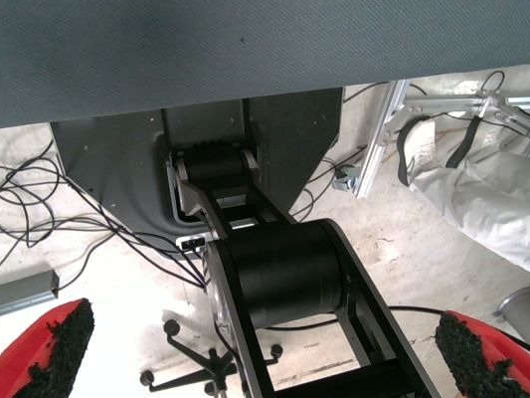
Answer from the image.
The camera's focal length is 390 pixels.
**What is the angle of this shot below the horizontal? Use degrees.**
51

